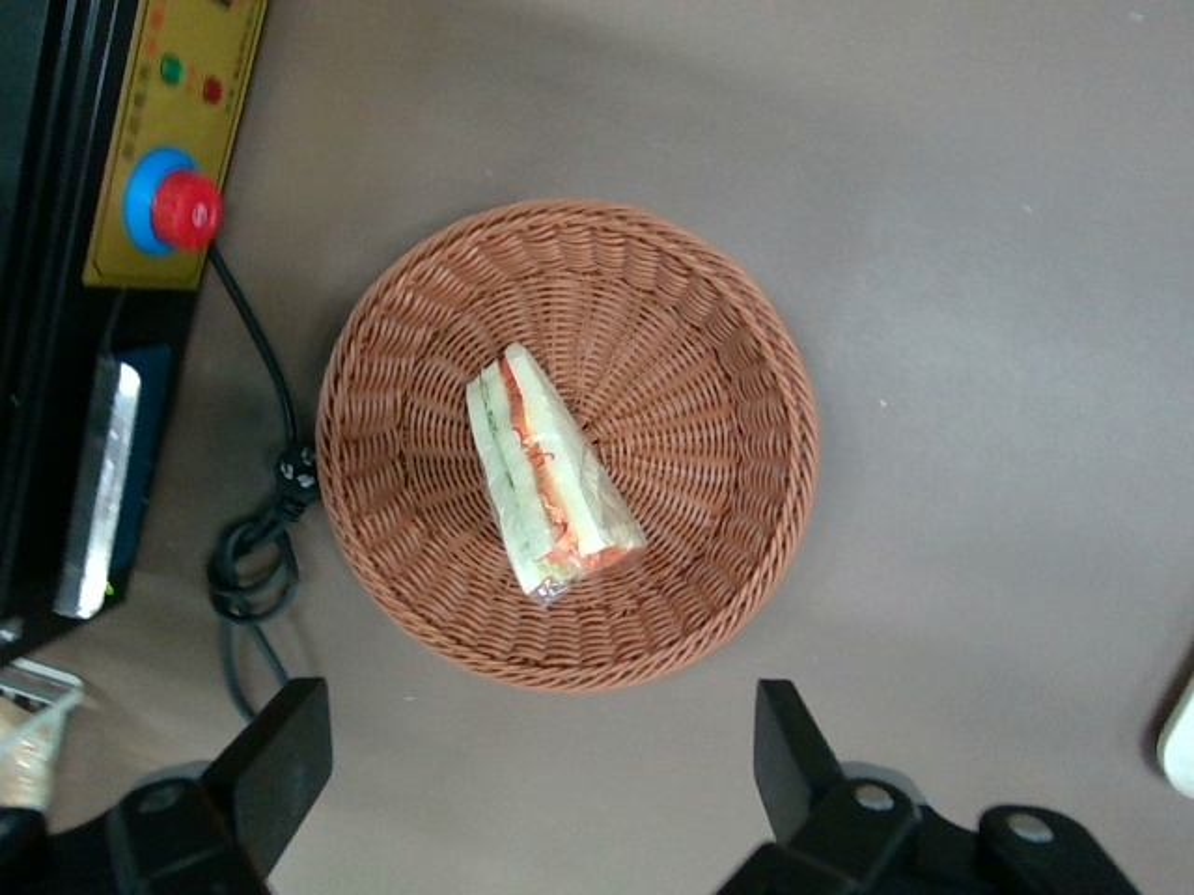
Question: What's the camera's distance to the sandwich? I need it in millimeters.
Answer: roughly 377 millimetres

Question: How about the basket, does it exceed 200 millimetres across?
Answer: yep

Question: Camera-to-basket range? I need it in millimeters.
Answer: roughly 403 millimetres

